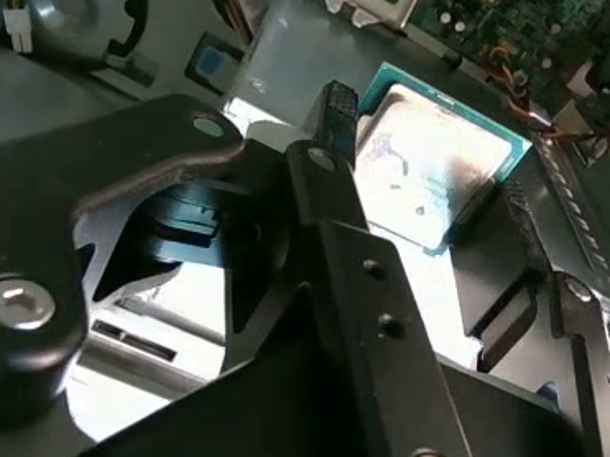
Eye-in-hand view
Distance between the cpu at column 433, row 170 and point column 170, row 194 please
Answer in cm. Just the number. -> 6.2
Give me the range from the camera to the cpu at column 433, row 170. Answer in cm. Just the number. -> 14.2
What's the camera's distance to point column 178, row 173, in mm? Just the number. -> 99
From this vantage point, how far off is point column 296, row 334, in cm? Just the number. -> 9.1
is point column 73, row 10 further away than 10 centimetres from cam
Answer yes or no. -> Yes.
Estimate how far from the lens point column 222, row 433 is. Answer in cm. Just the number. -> 6.7
